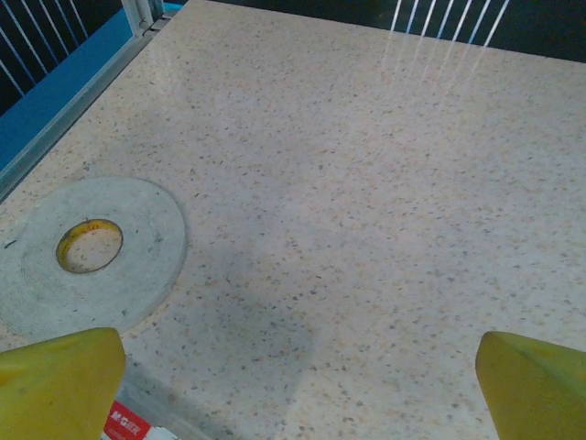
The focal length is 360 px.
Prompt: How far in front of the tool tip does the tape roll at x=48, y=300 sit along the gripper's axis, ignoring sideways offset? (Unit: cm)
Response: 9.7

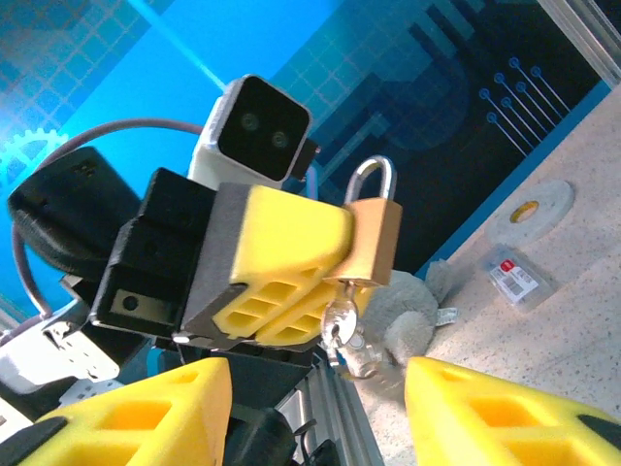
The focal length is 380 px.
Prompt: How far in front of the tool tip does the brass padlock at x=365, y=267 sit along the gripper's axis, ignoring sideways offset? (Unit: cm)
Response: 2.2

